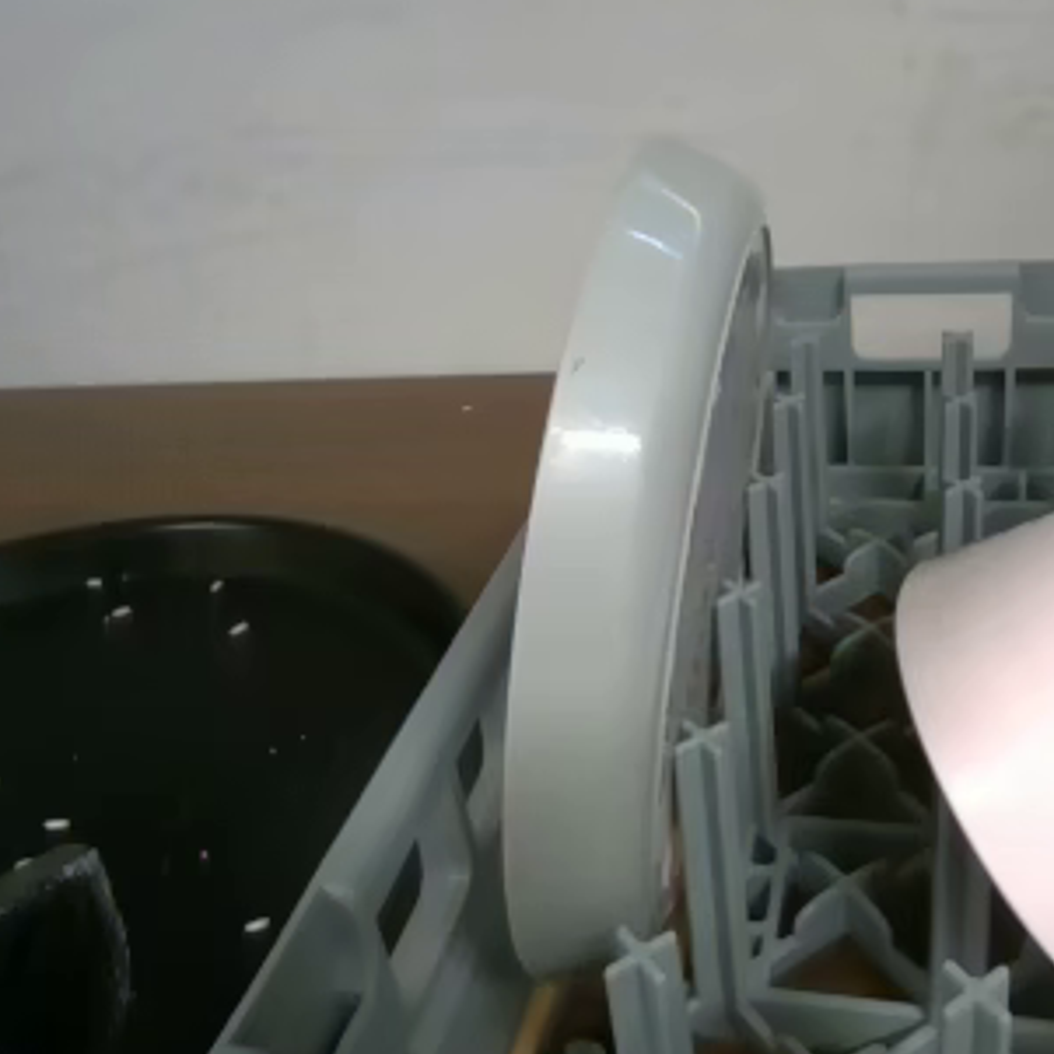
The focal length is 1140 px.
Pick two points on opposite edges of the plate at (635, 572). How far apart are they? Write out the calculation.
Physical size ≈ 16.4 cm
Edges: (547, 972), (707, 154)
Apparent size = sqrt((707 - 547)^2 + (972 - 154)^2) = 834 px
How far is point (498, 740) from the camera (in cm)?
26.0
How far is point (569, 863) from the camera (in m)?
0.208
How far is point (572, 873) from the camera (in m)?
0.208
